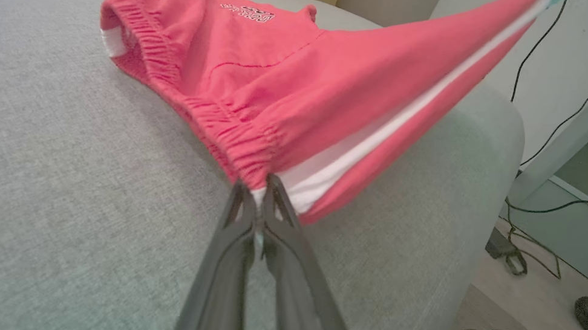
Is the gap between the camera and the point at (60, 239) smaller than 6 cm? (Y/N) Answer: N
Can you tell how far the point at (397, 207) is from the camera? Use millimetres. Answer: 194 mm
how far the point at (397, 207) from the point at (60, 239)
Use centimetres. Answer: 18.0 cm
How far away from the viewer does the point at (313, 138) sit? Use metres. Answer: 0.137 m
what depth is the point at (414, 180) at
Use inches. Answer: 8.6 in
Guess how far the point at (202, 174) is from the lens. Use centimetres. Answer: 15.3 cm
